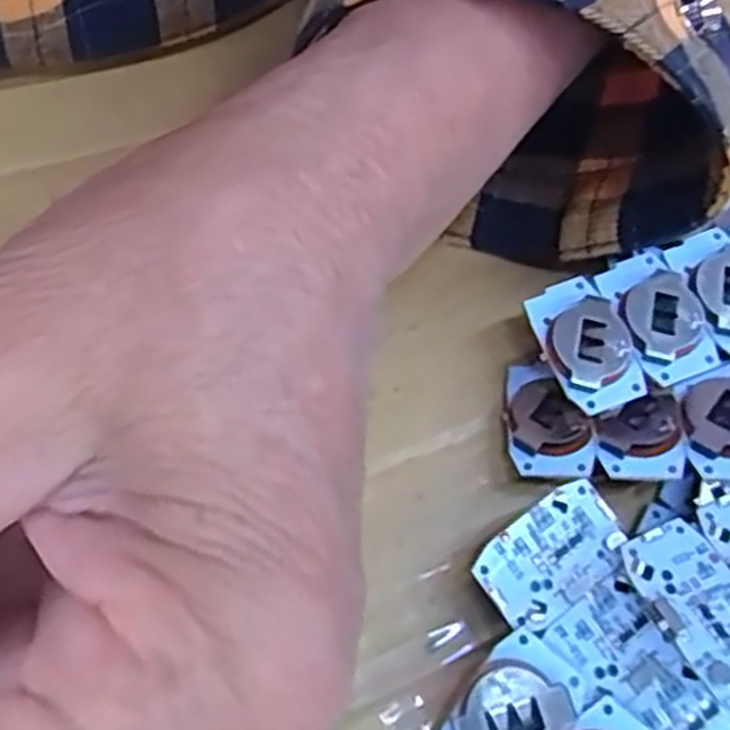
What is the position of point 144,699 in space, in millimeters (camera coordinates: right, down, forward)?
(-24, 35, 99)

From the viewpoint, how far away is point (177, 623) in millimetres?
100

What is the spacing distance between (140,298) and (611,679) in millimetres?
121

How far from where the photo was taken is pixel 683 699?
178mm

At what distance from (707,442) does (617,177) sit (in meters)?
0.070

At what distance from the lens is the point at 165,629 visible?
3.94 inches

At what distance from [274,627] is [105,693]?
20 mm

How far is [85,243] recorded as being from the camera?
110mm

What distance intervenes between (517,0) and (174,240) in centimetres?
8.3

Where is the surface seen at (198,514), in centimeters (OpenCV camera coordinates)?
(-1.9, 1.6, 10.3)

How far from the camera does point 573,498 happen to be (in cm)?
18.6

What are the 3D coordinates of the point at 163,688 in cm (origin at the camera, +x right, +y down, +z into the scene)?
(-2.2, 3.4, 9.9)

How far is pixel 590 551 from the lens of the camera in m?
0.183

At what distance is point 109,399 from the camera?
107 millimetres

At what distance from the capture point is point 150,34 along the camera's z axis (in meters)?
0.217

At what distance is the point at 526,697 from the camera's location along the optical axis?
0.173 m
